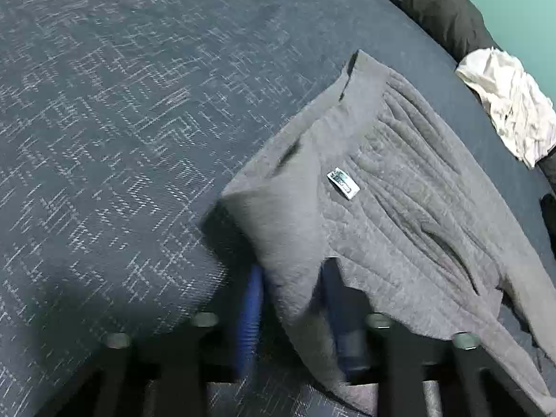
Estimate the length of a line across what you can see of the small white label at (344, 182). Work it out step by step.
Actual size ≈ 2.3 cm
Opposite edges: (333, 171), (355, 194)
Apparent size = √((355 - 333)² + (194 - 171)²) = 32 px
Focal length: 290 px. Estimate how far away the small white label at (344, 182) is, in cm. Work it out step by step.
Depth = focal length × actual size / apparent size = 290 × 2.3 / 32 = 20.8 cm
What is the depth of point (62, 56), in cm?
13.5
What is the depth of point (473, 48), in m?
0.658
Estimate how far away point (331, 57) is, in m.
0.315
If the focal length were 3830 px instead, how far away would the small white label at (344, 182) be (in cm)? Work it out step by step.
Depth = focal length × actual size / apparent size = 3830 × 2.3 / 32 = 275.3 cm
